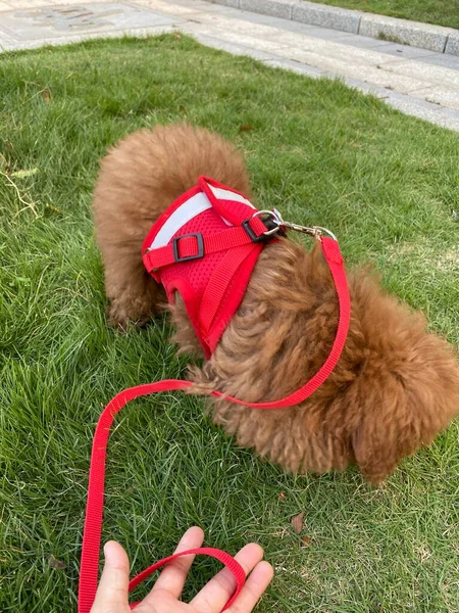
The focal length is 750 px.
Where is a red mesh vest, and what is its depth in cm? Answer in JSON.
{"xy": [205, 254], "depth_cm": 76.4}
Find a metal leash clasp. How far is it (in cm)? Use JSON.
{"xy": [291, 226], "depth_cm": 77.1}
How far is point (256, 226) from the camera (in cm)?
76.6
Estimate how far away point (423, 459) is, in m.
0.829
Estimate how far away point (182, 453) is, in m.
0.815
